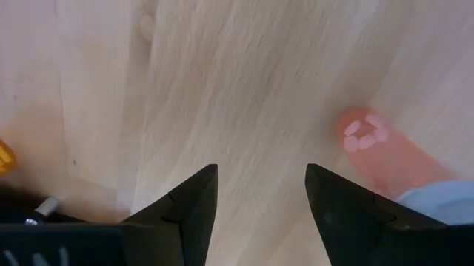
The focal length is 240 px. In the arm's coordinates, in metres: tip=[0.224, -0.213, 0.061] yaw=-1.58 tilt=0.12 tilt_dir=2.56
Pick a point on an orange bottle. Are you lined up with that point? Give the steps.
Orange bottle: pixel (7, 155)
Spot straight below the gripper: (260, 146)
Error right in the image ≈ -0.219 m
Error up in the image ≈ -0.039 m
Image right, in the arm's axes = (cos(yaw), sin(yaw)) = (cos(-1.58), sin(-1.58)) = (-0.009, -1.000)
Image up, in the arm's axes = (-sin(yaw), cos(yaw)) = (1.000, -0.009)
Move = error right × image right + error up × image up = -0.219 × (-0.009, -1.000) + (-0.039) × (1.000, -0.009) = (-0.037, 0.219) m
Goal = tip + move = (0.224, -0.213) + (-0.037, 0.219) = (0.187, 0.006) m
Distance to move = √((-0.037)² + 0.219²) = 0.222 m
Lined up (within 0.02 m)? 0.222 ≥ 0.02, so no
